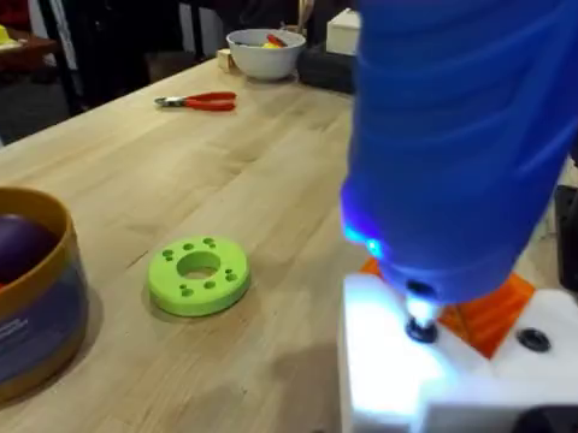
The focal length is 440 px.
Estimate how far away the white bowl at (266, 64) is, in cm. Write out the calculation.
Actual span ≈ 12.2 cm
Edges: (233, 54), (298, 54)
Span in pixels = 298 - 233 = 65 px
Distance from the camera = focal length · actual span / span in pixels = 440 · 12.2 / 65 = 82.6 cm
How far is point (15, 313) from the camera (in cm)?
25.9
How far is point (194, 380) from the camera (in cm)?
31.7
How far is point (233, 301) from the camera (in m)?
0.373
